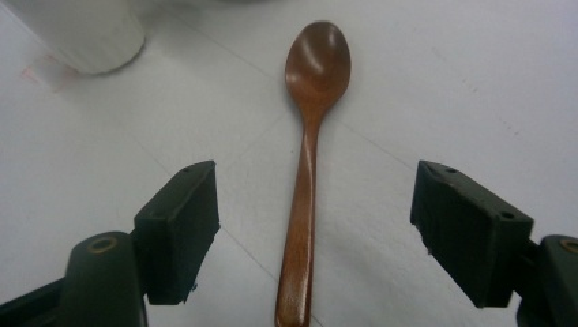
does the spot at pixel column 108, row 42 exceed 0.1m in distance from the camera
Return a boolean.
true
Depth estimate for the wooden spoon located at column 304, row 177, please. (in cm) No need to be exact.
approx. 16cm
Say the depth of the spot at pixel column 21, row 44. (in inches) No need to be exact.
approx. 10in
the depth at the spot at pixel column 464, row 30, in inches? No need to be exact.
approx. 8in
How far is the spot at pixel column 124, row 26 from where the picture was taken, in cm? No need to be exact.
approx. 20cm
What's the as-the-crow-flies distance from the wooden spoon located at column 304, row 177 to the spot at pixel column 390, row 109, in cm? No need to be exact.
approx. 7cm
